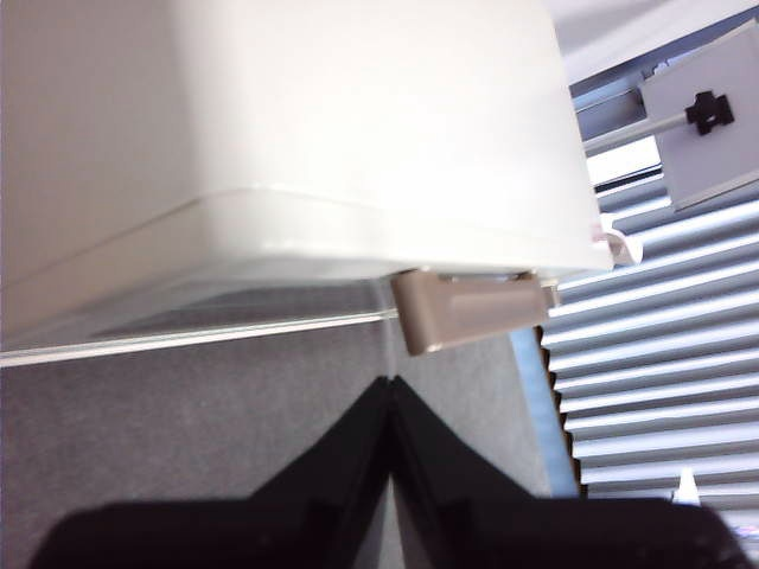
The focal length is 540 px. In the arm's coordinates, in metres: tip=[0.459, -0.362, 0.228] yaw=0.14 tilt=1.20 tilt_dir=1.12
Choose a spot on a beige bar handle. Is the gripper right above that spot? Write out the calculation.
Beige bar handle: at (469, 312)
Going straight down, the gripper lands at: (4, 494)
Gap right in the picture ≈ 0.056 m
Gap up in the picture ≈ 0.052 m
Picture right, in the arm's axes = (cos(yaw), sin(yaw)) = (cos(0.14), sin(0.14)) = (0.990, 0.140)
Picture up, in the arm's axes = (-sin(yaw), cos(yaw)) = (-0.140, 0.990)
Move = gap right * picture right + gap up * picture up = 0.056 * (0.990, 0.140) + 0.052 * (-0.140, 0.990) = (0.048, 0.059) m
Goal = tip + move = (0.459, -0.362) + (0.048, 0.059) = (0.507, -0.303) m
Length of the move = sqrt(0.048^2 + 0.059^2) = 0.076 m
Lined up (within 0.02 m)? 0.076 >= 0.02, so no
